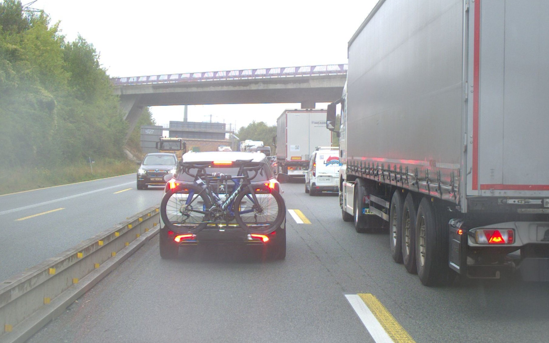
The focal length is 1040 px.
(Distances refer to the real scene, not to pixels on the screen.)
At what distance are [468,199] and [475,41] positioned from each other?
1368 millimetres

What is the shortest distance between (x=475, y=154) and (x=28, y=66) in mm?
56134

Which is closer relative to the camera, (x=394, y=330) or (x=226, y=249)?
(x=394, y=330)

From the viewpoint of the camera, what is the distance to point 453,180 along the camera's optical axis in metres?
9.15

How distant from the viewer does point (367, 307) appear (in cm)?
1049

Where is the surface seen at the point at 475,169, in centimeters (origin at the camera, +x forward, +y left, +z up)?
(918, -177, 2)

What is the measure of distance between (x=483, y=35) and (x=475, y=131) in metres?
0.83

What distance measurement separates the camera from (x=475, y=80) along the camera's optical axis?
9147 mm

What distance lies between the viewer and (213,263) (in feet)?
44.6

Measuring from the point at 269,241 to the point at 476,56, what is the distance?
522 centimetres

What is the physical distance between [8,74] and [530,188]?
50.4m

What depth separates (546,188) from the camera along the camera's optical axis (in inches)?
357

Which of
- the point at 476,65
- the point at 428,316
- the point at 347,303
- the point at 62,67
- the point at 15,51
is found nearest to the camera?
the point at 476,65

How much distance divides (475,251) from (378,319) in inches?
45.5

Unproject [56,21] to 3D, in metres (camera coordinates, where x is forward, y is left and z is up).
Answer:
(78.95, 16.51, 11.30)

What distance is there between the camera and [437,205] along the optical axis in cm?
920

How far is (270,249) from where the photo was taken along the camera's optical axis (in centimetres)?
1358

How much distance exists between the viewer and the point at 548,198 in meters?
11.2

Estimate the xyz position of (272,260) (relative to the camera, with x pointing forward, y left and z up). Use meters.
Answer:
(13.77, 0.03, -1.16)

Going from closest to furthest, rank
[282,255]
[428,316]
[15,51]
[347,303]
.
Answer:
[428,316] < [347,303] < [282,255] < [15,51]

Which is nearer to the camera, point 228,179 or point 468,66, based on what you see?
point 468,66

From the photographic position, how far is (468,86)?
9.14 meters
